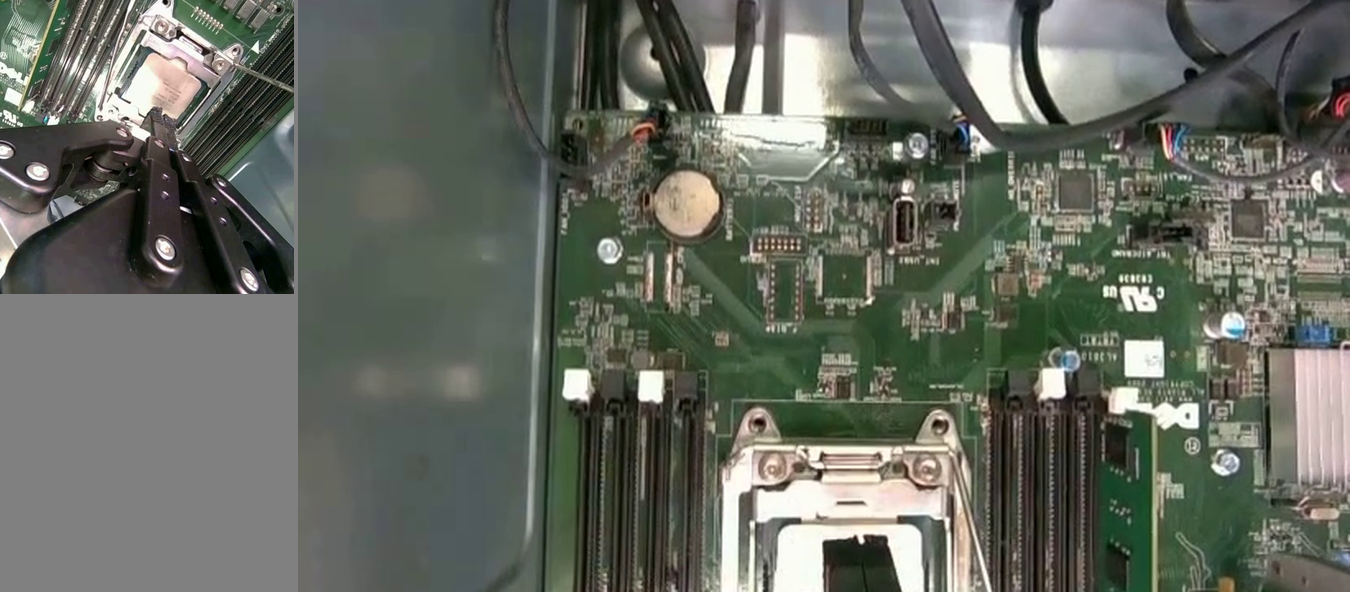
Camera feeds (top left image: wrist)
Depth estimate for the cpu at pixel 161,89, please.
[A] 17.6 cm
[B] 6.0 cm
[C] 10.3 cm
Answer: A
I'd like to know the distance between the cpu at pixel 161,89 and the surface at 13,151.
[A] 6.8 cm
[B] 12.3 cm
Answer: B
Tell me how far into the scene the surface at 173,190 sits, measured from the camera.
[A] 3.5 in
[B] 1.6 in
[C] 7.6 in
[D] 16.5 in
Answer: A
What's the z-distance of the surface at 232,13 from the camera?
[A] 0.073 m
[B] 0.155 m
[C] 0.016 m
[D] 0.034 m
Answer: B
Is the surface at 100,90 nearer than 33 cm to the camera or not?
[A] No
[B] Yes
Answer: B
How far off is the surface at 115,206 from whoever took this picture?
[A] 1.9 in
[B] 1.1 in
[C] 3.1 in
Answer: C
